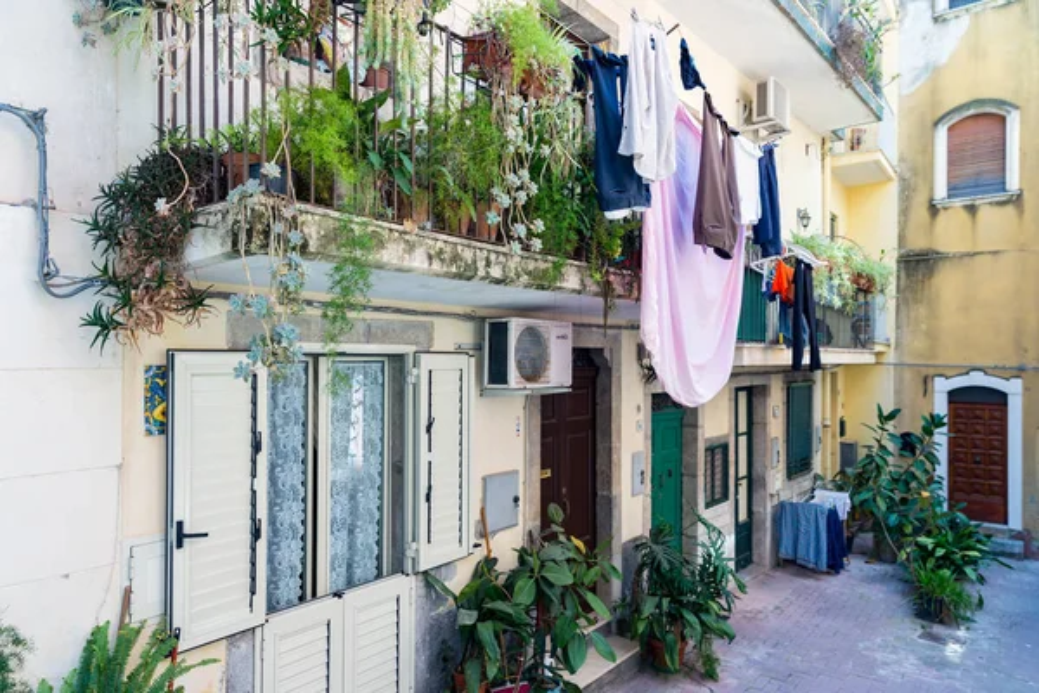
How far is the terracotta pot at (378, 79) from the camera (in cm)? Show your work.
Opposite edges: (360, 82), (392, 82)
Real span ≈ 19.9 cm
Span in the image = 392 - 360 = 32 px
Focal length ≈ 720 px
Distance from the camera = focal length × real span / span in the image = 720 × 19.9 / 32 = 447.7 cm
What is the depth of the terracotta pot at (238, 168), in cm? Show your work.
Opposite edges: (221, 161), (260, 161)
Real span ≈ 19.8 cm
Span in the image = 260 - 221 = 39 px
Distance from the camera = focal length × real span / span in the image = 720 × 19.8 / 39 = 365.5 cm
